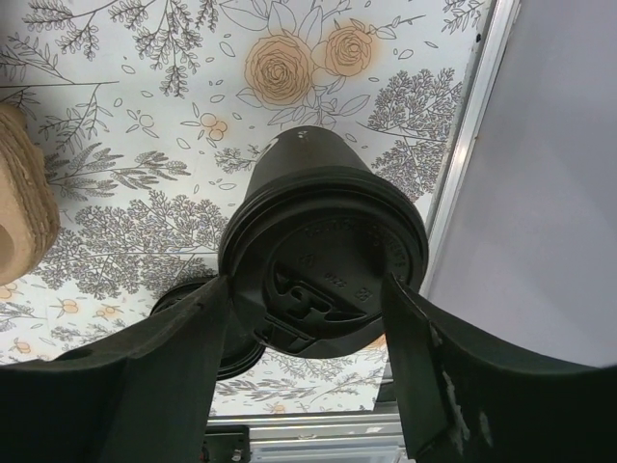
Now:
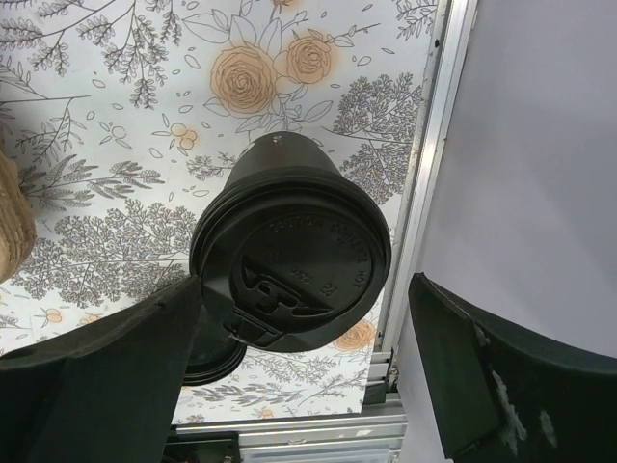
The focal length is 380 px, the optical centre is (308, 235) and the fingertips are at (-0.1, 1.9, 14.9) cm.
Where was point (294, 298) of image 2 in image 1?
[327, 303]
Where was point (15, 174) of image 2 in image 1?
[41, 162]
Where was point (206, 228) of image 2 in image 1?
[239, 229]
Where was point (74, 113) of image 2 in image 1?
[101, 99]
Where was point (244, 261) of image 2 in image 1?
[276, 267]
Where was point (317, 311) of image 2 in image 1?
[350, 315]
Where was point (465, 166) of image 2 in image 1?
[495, 165]
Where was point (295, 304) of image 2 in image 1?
[328, 309]
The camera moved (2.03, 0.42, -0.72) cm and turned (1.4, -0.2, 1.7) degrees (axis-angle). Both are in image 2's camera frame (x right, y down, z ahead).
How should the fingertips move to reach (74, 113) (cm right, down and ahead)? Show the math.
Match in image 1: (101, 99)
Lens distortion: small
Corrected for the turn = (101, 99) rotated by (-1.4, 0.2, -1.7) degrees = (101, 116)
Shift in x = 101 - 74 = 27 px
Pixels from centre = 101 - 308 = -207 px
Depth = (focal length * move right - pixels from centre * move ahead) / shift = (380 * 2.03 - (-207) * (-0.72)) / 27 = (771.4 - 149.04) / 27 = 622.36 / 27 = 23.1 cm
Right of the camera ≈ -14.5 cm
Down from the camera ≈ -7.5 cm
From the fingertips = (right, down, depth) - fingertips = (-14.5, -7.5, 23.1) - (-0.1, 1.9, 14.9) = (-14.4, -9.4, 8.2) cm
Between the fingers? no
